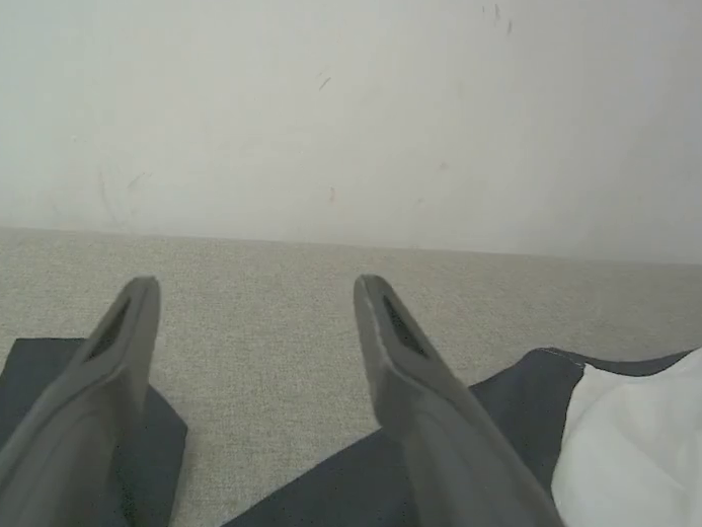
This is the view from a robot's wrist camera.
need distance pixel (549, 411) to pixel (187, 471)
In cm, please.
19.7 cm

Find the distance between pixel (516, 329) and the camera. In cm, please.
38.2 cm

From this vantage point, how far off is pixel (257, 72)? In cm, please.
49.1 cm

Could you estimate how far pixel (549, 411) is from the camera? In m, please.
0.302 m

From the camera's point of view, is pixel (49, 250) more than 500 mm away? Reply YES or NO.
NO

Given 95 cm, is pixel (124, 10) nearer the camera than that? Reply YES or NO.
YES

